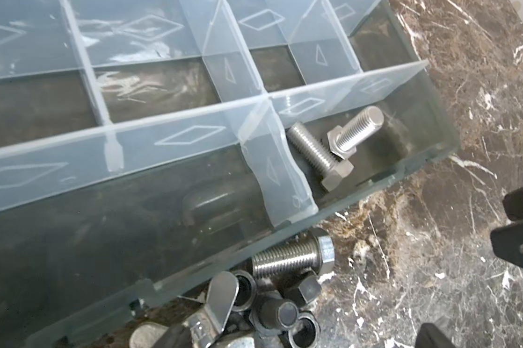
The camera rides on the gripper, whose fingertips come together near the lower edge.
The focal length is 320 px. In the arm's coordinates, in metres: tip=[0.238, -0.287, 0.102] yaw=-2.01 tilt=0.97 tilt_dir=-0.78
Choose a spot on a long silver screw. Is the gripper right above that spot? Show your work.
Long silver screw: at (293, 256)
Where the gripper would land: (232, 336)
Offset right in the picture ≈ 0.035 m
Offset up in the picture ≈ 0.038 m
Picture right, in the arm's axes = (cos(yaw), sin(yaw)) = (cos(-2.01), sin(-2.01)) = (-0.425, -0.905)
Picture up, in the arm's axes = (-sin(yaw), cos(yaw)) = (0.905, -0.425)
Move = offset right · picture right + offset up · picture up = 0.035 · (-0.425, -0.905) + 0.038 · (0.905, -0.425) = (0.020, -0.048) m
Goal = tip + move = (0.238, -0.287) + (0.020, -0.048) = (0.258, -0.335) m
Length of the move = √(0.020² + (-0.048)²) = 0.052 m
Lined up (within 0.02 m)? 0.052 ≥ 0.02, so no
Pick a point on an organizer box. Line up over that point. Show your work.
Organizer box: at (50, 273)
Where the gripper would land: (232, 336)
Offset right in the picture ≈ -0.082 m
Offset up in the picture ≈ 0.026 m
Picture right, in the arm's axes = (cos(yaw), sin(yaw)) = (cos(-2.01), sin(-2.01)) = (-0.425, -0.905)
Picture up, in the arm's axes = (-sin(yaw), cos(yaw)) = (0.905, -0.425)
Move = offset right · picture right + offset up · picture up = -0.082 · (-0.425, -0.905) + 0.026 · (0.905, -0.425) = (0.058, 0.063) m
Goal = tip + move = (0.238, -0.287) + (0.058, 0.063) = (0.296, -0.224) m
Length of the move = √(0.058² + 0.063²) = 0.086 m
Lined up before the move (within 0.02 m)? 0.086 ≥ 0.02, so no
